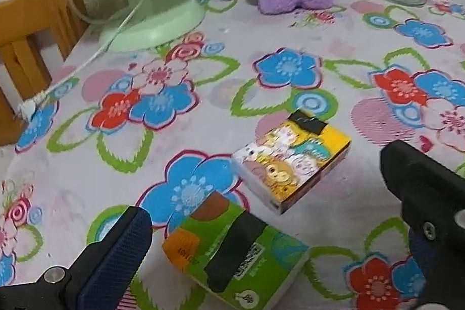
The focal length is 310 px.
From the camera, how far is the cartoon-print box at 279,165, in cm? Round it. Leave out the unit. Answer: 21
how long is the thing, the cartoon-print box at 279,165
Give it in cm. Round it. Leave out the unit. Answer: 8
